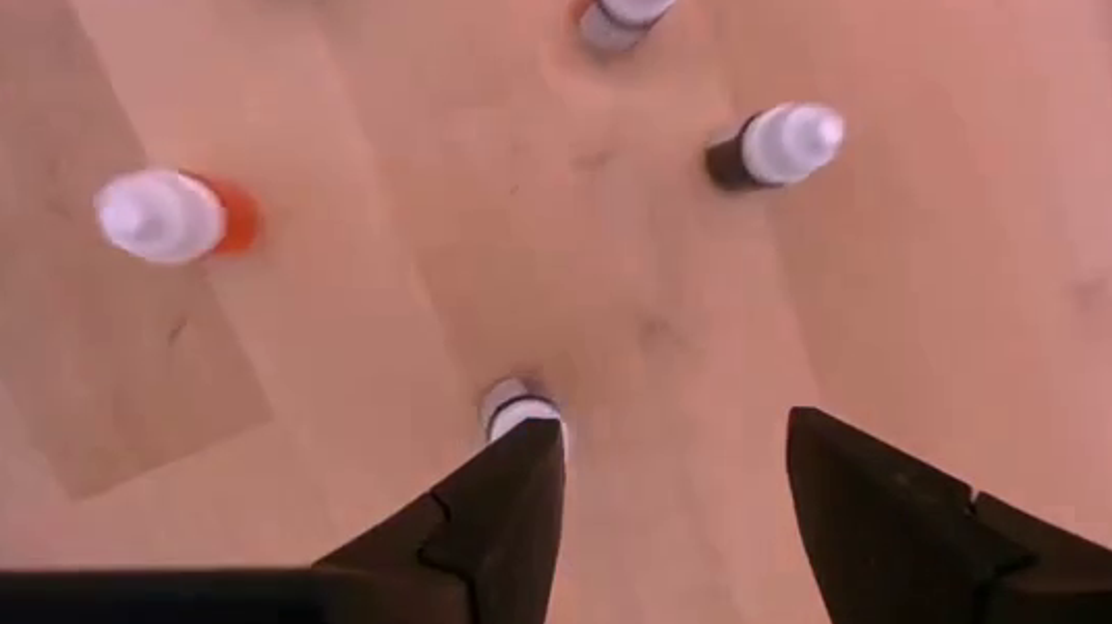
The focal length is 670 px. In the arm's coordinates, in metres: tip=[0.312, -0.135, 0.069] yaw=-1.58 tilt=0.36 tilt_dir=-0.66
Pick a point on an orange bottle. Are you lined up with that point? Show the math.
Orange bottle: at (164, 216)
Spot straight below the gripper: (591, 369)
Error right in the image ≈ -0.084 m
Error up in the image ≈ 0.035 m
Image right, in the arm's axes = (cos(yaw), sin(yaw)) = (cos(-1.58), sin(-1.58)) = (-0.009, -1.000)
Image up, in the arm's axes = (-sin(yaw), cos(yaw)) = (1.000, -0.009)
Move = error right × image right + error up × image up = -0.084 × (-0.009, -1.000) + 0.035 × (1.000, -0.009) = (0.036, 0.084) m
New position = tip + move = (0.312, -0.135) + (0.036, 0.084) = (0.348, -0.051) m
Length of the move = √(0.036² + 0.084²) = 0.091 m
Lined up (within 0.02 m)? 0.091 ≥ 0.02, so no
